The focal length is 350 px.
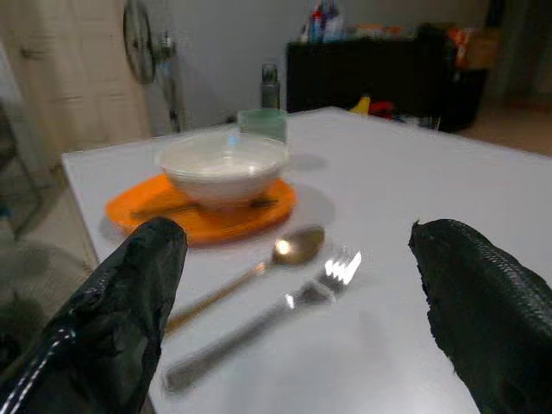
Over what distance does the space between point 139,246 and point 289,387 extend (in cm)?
18.9

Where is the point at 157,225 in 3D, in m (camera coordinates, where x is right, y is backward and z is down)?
(-0.031, -0.089, 0.006)

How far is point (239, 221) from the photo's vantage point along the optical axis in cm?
40.5

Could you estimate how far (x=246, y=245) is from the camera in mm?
367

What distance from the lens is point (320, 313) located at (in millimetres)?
278

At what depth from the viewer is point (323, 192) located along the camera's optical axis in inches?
19.00

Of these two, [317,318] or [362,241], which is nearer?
[317,318]

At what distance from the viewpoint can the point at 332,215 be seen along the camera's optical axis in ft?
1.394

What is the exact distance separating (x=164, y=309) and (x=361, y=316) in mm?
224

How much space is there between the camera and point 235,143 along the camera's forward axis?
1.588 feet

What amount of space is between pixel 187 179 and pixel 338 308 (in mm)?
197

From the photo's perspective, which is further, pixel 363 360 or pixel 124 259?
pixel 363 360

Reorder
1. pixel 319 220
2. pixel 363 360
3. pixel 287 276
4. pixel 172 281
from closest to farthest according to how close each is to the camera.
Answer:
pixel 172 281
pixel 363 360
pixel 287 276
pixel 319 220

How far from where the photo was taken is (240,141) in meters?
0.485

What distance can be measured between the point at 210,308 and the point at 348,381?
120 mm

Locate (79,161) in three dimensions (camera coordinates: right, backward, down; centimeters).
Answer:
(-37.1, -65.3, -7.9)

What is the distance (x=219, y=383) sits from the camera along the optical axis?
0.228 m

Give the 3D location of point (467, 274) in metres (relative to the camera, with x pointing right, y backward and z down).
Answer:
(0.041, -0.073, 0.015)

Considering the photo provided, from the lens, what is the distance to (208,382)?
0.228m

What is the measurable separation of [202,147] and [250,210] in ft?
0.390

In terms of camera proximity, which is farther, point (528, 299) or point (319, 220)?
point (319, 220)

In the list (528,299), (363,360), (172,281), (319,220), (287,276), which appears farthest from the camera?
(319,220)

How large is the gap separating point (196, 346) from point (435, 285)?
0.692 ft
